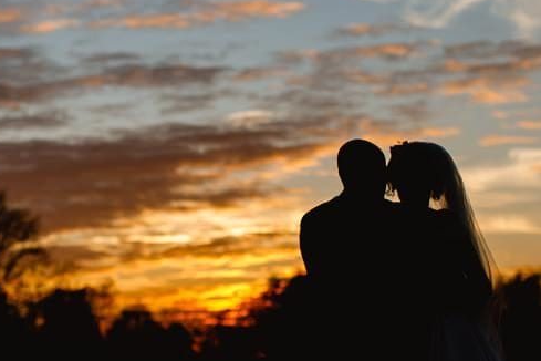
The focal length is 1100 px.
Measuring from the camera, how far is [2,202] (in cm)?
4667

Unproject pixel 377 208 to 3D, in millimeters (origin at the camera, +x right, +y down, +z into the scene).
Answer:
(809, 216, 8456)

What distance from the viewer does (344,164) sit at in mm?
8488

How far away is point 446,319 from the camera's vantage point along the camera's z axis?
26.7 ft

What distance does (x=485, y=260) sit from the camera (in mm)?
8207

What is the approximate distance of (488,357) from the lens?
7995 millimetres

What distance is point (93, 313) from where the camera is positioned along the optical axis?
47.0 meters

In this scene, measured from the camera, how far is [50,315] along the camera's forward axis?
4557cm

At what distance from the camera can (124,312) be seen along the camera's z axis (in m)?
47.3

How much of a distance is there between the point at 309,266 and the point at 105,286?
135 ft

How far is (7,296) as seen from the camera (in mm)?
45993

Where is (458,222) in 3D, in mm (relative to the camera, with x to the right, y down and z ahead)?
(1362, 305, 8172)

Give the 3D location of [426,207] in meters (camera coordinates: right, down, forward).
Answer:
(1.16, 0.20, 8.34)
